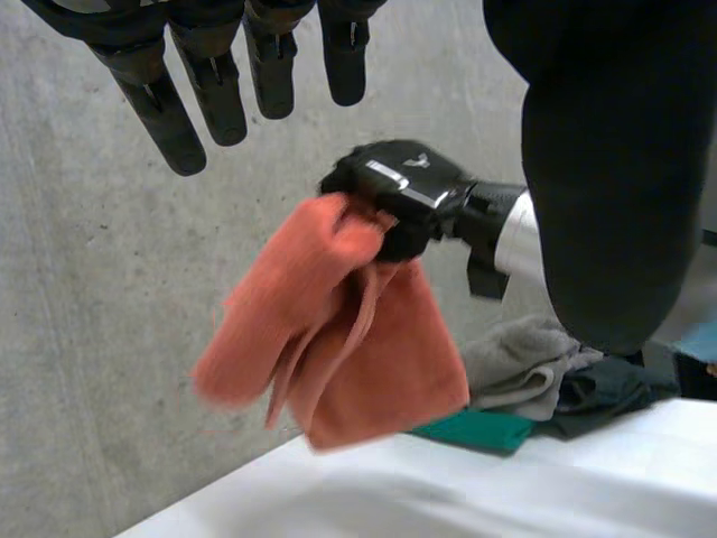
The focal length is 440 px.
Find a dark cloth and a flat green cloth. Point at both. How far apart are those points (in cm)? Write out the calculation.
Dark cloth: at (605, 387), depth ≈ 59.7 cm
Flat green cloth: at (476, 428), depth ≈ 63.6 cm
Gap across the image ≈ 18.0 cm
Depth gap = 63.6 - 59.7 = 3.9 cm
Distance = √(gap across the image² + depth gap²) = √(18.0² + 3.9²) = 18.4 cm
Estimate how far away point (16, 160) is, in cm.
56.3
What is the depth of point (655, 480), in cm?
48.0
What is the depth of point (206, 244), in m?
0.73
